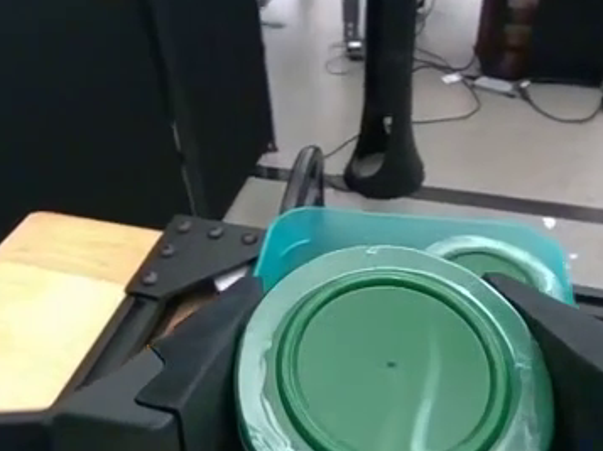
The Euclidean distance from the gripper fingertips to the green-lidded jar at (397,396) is 3.8 cm.
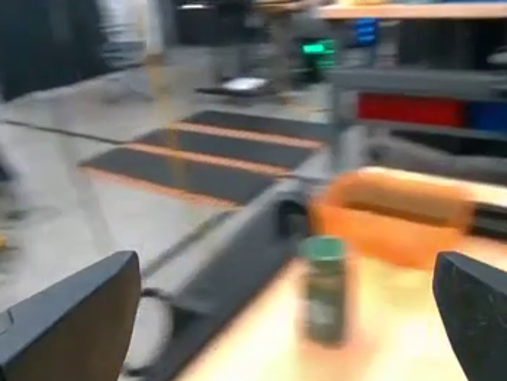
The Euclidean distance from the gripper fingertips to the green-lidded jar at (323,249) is 36.0 cm.
